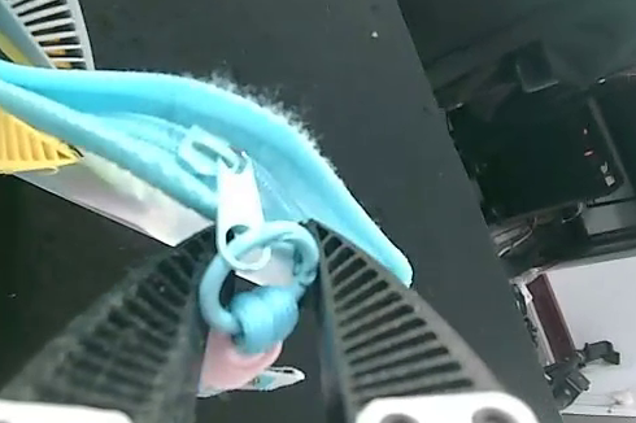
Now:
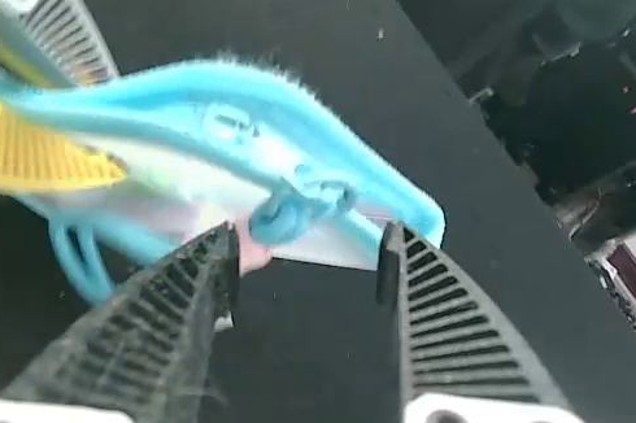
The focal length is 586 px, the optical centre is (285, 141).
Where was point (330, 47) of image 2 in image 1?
[322, 38]
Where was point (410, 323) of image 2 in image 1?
on the gripper
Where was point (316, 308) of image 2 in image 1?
hidden
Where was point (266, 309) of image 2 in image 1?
hidden
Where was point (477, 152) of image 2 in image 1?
[441, 176]
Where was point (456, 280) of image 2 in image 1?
on the gripper
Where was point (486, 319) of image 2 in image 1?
on the gripper
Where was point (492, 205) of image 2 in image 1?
[444, 233]
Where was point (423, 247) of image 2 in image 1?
on the gripper
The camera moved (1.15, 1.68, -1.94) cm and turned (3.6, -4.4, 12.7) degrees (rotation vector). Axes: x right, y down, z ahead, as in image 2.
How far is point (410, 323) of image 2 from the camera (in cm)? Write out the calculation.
Same point in image 1: it moves with the camera, so can't triangulate
Depth ≈ 10.1 cm
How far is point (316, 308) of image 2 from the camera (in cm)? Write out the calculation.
Same point in image 1: hidden, so can't triangulate
Depth ≈ 36.1 cm
